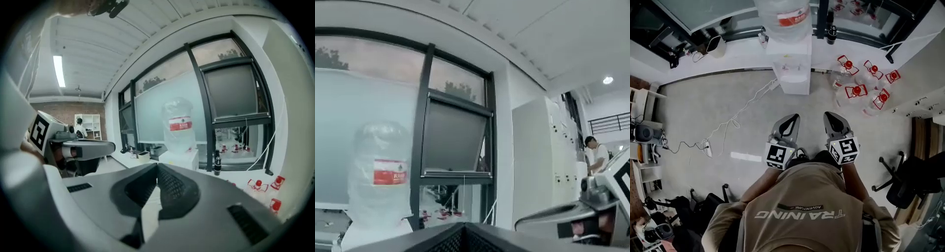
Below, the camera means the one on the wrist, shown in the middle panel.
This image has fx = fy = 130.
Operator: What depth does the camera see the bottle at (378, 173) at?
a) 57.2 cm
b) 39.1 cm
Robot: b) 39.1 cm
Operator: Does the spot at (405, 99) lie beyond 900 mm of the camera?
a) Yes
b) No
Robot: a) Yes
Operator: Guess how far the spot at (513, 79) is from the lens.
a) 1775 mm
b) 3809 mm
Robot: a) 1775 mm
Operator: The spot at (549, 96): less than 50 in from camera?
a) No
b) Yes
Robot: a) No
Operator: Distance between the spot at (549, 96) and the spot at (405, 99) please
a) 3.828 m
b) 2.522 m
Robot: b) 2.522 m
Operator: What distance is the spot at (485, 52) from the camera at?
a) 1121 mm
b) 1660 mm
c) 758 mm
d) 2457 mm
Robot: b) 1660 mm
